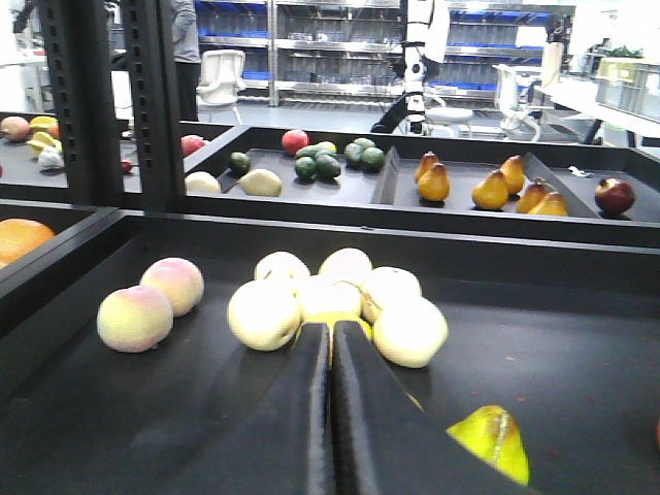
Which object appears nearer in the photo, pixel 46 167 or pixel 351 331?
pixel 351 331

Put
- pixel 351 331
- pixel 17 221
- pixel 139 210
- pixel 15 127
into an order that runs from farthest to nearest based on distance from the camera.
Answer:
pixel 15 127 → pixel 139 210 → pixel 17 221 → pixel 351 331

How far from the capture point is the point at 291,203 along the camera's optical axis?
2.982 ft

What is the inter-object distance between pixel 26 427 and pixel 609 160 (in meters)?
1.555

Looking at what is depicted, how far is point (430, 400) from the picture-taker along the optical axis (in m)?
0.537

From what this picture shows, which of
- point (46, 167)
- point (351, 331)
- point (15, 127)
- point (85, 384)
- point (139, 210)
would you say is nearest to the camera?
point (351, 331)

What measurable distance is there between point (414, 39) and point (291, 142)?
3.504 ft

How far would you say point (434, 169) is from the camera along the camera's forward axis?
1145 mm

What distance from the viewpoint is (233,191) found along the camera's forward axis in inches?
45.47

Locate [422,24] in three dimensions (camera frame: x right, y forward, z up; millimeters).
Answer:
(419, 2227, 902)

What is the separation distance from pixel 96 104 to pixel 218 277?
0.358 m

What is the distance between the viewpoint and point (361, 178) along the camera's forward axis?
133.9 centimetres

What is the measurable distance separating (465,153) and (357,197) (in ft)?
1.686

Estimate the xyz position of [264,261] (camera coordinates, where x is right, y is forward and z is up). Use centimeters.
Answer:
(-8.4, 69.5, -4.1)

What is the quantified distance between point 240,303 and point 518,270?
45.0 centimetres

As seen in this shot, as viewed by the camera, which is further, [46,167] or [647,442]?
[46,167]

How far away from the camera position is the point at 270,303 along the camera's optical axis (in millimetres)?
583

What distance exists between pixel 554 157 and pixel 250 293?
1.231 meters

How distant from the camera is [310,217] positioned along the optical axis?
91.3cm

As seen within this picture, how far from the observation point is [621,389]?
0.568 m

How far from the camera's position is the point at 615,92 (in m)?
2.368

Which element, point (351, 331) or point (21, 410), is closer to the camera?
point (351, 331)

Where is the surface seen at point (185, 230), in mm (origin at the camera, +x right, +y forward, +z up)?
(-229, 832, 2)
